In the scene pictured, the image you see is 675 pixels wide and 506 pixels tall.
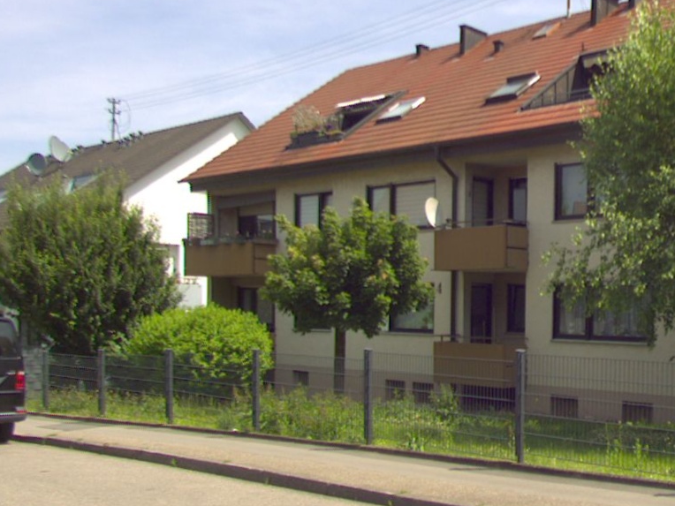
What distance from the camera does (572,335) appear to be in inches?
763

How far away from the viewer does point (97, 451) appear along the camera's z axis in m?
12.8

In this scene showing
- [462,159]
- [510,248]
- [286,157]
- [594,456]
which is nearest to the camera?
[594,456]

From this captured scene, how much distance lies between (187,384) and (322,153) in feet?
25.7

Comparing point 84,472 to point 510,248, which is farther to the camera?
point 510,248

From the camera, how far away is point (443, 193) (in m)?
22.5

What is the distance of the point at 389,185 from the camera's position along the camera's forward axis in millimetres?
24042

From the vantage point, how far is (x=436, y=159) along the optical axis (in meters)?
21.8

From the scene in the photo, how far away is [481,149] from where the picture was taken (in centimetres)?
2089

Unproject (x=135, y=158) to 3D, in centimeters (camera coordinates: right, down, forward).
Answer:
(-826, -380, 4029)

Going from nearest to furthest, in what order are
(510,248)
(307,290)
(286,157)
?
(307,290), (510,248), (286,157)

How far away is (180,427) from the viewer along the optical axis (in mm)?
14502

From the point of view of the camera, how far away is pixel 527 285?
20.1 meters

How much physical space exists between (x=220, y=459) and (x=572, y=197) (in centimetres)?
1195

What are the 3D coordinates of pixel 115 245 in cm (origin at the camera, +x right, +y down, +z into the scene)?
(-557, -13, 2458)

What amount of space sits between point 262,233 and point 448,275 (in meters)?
9.94

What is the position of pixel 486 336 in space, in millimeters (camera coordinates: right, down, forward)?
(3811, 2081, 22416)

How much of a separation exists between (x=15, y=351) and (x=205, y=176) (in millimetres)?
16004

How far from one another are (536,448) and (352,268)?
6.06 meters

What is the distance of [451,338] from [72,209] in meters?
11.1

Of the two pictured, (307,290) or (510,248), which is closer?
(307,290)

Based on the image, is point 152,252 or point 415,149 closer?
point 415,149

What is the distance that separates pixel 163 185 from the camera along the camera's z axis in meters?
36.7
